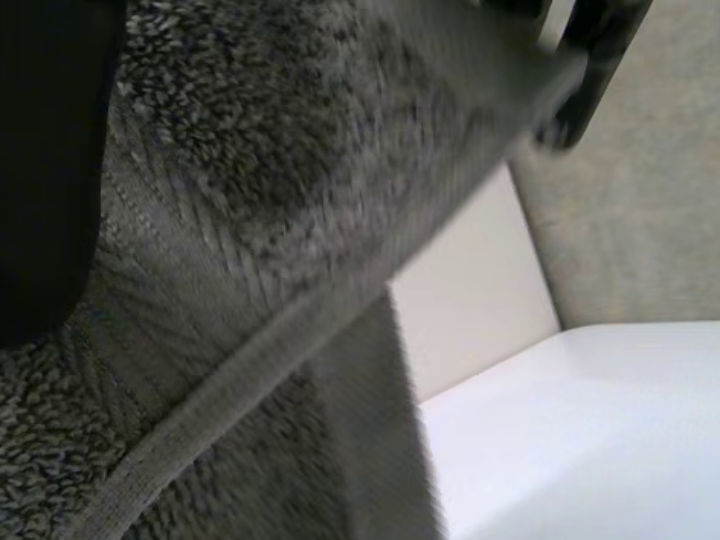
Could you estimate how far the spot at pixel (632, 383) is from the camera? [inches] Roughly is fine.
approximately 21 inches
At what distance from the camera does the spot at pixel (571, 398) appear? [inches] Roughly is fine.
approximately 22 inches
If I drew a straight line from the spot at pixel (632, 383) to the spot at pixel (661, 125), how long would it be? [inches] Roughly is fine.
approximately 10 inches
